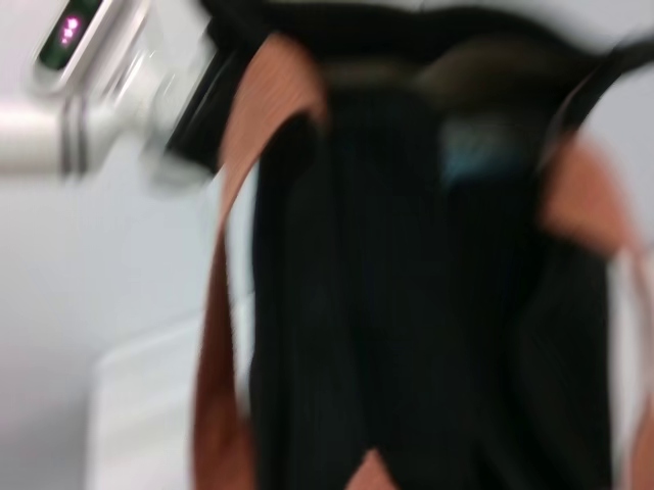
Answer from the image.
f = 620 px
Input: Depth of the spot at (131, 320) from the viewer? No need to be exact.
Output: It's roughly 27 inches from the lens.
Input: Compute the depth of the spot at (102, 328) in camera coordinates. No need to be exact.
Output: It's about 27 inches away.
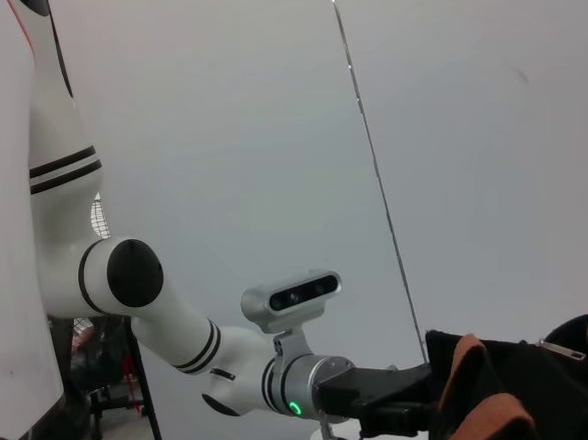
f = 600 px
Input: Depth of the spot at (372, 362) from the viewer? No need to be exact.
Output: It's roughly 35 inches from the lens.
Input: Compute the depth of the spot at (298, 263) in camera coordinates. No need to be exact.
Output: It's about 35 inches away.
